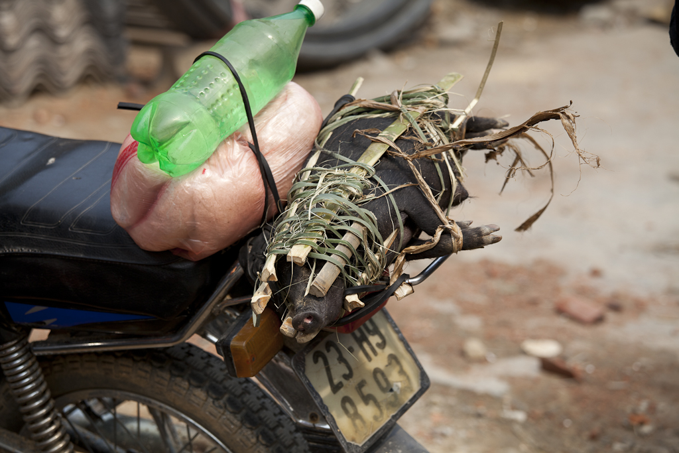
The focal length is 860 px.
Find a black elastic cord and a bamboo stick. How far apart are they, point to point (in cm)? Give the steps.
Black elastic cord: pixel (256, 144), depth ≈ 112.3 cm
Bamboo stick: pixel (483, 80), depth ≈ 122.9 cm
Gap in the image plane ≈ 33.0 cm
Depth gap = 122.9 - 112.3 = 10.6 cm
Distance = sqrt(gap in the image plane^2 + depth gap^2) = sqrt(33.0^2 + 10.6^2) = 34.7 cm
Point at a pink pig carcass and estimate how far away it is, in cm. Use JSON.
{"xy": [215, 184], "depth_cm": 109.0}
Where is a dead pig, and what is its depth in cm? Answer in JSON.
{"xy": [386, 218], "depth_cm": 107.2}
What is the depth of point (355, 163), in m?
1.087
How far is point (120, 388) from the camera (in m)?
1.332
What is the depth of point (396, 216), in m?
1.084
